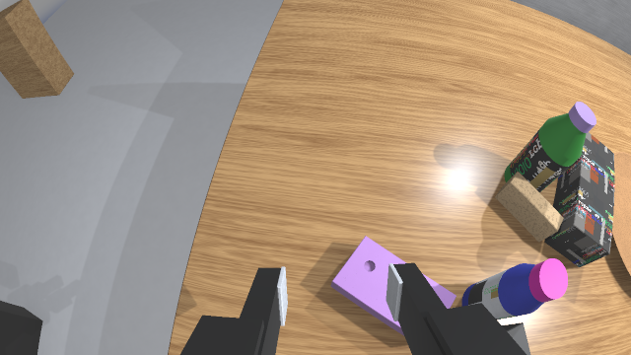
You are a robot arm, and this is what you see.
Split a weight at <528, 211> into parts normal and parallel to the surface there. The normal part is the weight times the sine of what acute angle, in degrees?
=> 0 degrees.
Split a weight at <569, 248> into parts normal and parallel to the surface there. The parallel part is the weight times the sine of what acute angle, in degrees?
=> 90 degrees.
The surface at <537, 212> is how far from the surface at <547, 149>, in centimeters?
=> 7.1 cm.
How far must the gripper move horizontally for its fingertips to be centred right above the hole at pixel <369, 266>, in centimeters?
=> 5.0 cm.
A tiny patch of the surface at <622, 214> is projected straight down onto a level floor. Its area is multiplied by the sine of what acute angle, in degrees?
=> 90 degrees.
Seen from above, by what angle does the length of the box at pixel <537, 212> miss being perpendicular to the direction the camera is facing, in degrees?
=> 50 degrees.
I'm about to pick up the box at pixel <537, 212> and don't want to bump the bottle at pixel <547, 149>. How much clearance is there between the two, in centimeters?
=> 0.4 cm.
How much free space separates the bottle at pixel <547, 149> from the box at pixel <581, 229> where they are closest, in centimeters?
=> 3.1 cm.
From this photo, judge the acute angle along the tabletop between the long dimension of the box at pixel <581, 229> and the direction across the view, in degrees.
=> 54 degrees.
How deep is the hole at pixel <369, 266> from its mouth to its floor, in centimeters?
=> 0.5 cm.
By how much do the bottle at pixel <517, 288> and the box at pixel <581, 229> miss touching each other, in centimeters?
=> 10.1 cm.
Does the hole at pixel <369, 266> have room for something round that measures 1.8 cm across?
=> No.
